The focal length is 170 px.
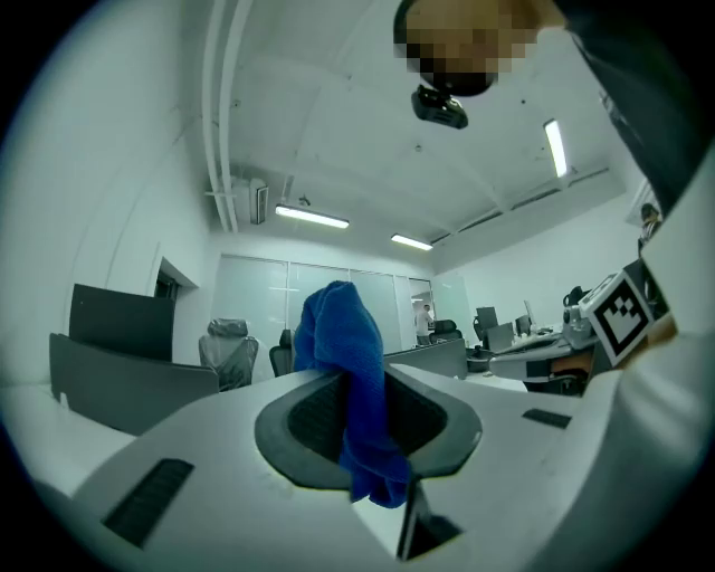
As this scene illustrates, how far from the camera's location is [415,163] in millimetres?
2230

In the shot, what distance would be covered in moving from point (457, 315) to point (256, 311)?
13.835 feet

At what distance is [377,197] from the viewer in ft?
9.001

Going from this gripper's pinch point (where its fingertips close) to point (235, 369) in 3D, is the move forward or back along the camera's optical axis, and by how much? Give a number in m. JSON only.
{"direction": "forward", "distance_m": 0.923}

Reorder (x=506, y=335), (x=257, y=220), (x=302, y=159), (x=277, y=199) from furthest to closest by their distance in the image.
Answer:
(x=277, y=199), (x=257, y=220), (x=302, y=159), (x=506, y=335)

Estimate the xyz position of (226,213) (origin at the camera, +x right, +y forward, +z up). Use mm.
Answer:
(-1964, 1981, 1018)

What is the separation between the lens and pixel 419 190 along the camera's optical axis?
109.48 inches

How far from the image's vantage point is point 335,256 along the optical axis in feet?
10.443

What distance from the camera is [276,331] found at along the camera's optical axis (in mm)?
2352

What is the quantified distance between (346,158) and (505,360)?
2.803m

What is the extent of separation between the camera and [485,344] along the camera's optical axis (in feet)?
3.397

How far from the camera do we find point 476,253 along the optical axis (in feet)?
11.606

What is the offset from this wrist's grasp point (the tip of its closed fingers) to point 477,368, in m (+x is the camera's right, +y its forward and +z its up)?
(0.698, 0.724, -0.460)

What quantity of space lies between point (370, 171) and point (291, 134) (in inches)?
50.79

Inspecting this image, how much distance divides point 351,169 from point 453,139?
1562 millimetres

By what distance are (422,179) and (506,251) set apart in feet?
7.823

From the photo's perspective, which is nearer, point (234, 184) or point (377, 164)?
point (234, 184)

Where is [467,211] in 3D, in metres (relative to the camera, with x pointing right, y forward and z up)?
(2.403, 3.250, 1.613)

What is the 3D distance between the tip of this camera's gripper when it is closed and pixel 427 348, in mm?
728

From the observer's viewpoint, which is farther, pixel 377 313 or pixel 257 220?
pixel 377 313

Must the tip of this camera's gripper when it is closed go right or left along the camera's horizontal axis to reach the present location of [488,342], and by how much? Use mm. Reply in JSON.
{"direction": "right", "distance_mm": 925}

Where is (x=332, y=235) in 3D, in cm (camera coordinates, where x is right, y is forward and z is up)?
(-56.1, 326.9, 96.5)

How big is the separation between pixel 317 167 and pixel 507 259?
4.049m

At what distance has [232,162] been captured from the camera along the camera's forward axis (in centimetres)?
180.7

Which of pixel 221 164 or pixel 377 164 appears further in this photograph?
pixel 377 164

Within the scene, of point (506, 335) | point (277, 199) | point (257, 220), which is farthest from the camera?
point (277, 199)

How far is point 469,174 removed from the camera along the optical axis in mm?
2256
